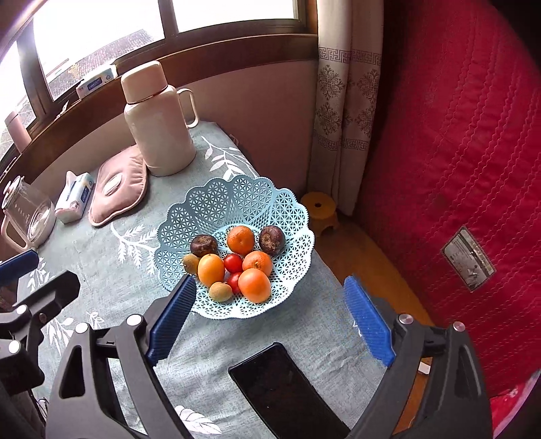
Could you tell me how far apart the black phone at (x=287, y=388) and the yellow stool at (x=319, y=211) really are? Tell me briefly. Looks like 945 millimetres.
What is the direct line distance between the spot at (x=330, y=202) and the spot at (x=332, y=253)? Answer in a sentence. I get 270 millimetres.
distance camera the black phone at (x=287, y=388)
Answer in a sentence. It's 181 millimetres away.
